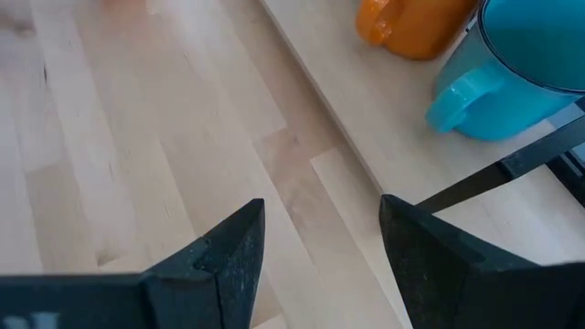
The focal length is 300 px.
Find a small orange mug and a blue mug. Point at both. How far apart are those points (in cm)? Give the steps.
Small orange mug: pixel (411, 26), depth ≈ 28.8 cm
Blue mug: pixel (510, 79), depth ≈ 22.1 cm
Difference across the image ≈ 8.6 cm
Depth difference = 28.8 - 22.1 = 6.7 cm
Total distance = √(difference across the image² + depth difference²) = √(8.6² + 6.7²) = 10.9 cm
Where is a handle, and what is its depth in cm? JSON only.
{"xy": [480, 82], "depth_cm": 23.0}
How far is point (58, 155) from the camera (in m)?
0.325
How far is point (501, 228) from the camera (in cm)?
30.8
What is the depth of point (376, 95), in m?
0.315
